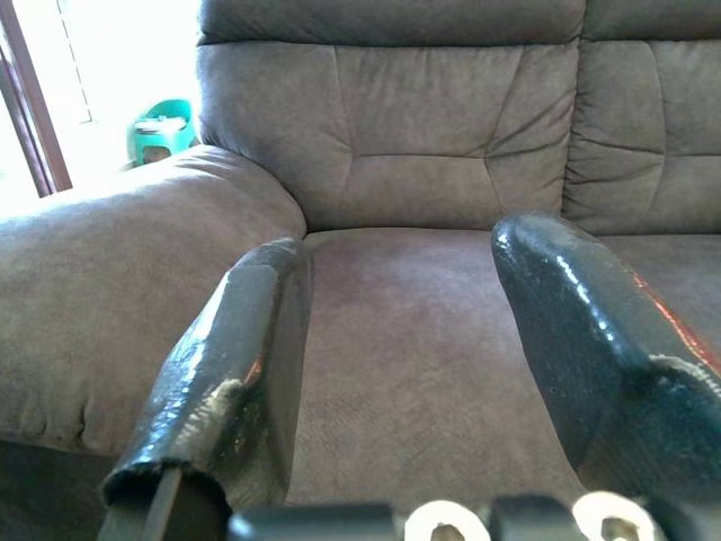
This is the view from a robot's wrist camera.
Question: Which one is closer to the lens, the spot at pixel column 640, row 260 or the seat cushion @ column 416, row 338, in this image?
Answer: seat cushion @ column 416, row 338

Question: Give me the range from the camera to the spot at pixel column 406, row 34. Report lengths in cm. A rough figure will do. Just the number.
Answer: 75

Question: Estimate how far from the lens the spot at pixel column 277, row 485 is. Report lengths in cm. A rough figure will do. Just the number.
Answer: 7

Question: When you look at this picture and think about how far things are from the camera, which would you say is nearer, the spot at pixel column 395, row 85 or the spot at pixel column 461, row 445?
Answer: spot at pixel column 461, row 445

